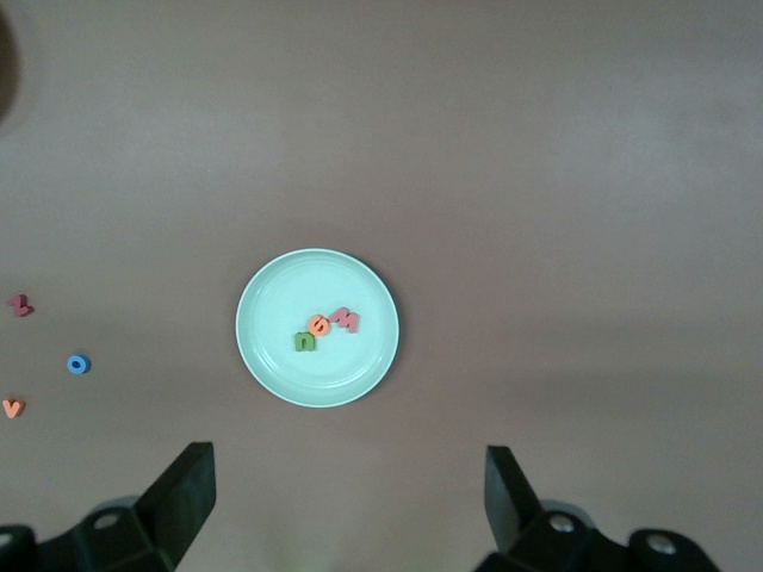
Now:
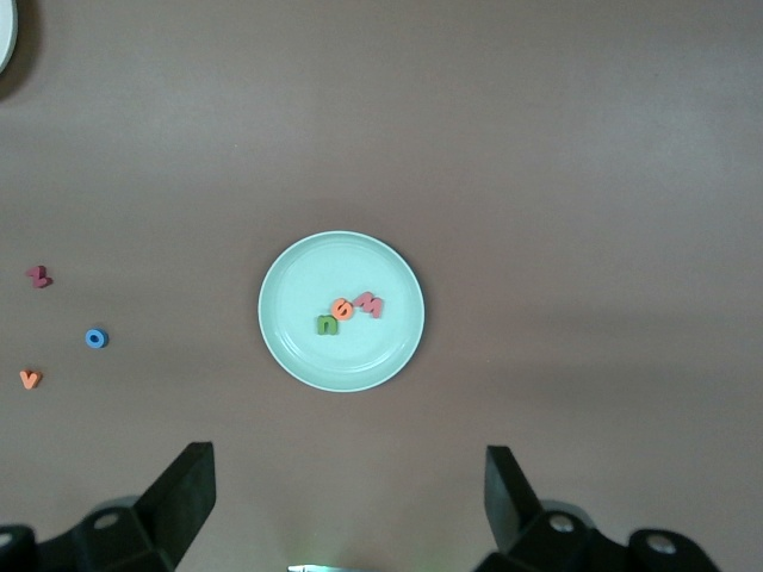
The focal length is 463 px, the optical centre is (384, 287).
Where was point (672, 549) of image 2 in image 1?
on the gripper
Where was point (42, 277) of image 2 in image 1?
[23, 305]
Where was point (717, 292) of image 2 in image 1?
[684, 293]
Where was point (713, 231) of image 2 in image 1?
[676, 234]
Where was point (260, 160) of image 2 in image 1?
[233, 183]
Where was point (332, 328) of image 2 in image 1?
[309, 344]
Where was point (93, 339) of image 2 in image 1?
[75, 365]
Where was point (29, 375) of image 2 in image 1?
[12, 404]
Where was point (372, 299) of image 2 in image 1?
[348, 314]
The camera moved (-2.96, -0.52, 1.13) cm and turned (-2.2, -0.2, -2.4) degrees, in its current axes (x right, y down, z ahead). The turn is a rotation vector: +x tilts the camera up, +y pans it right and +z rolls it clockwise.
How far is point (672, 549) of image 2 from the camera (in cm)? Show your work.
Same point in image 1: it moves with the camera, so can't triangulate
Depth by eye ≈ 9.2 cm
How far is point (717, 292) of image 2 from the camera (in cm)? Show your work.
Same point in image 1: (684, 293)
Lens distortion: small
Without the rotation = (684, 293) rotated by (2.2, 0.2, 2.4) degrees = (686, 288)
Parallax in x = 686 - 717 = -31 px
Pixels from centre = 686 - 384 = 302 px
Depth = (focal length · move right - pixels from centre · move ahead) / parallax = (463 · (-2.96) - 302 · 1.13) / (-31) = (-1370.48 - 341.26) / (-31) = -1711.74 / (-31) = 55.2 cm
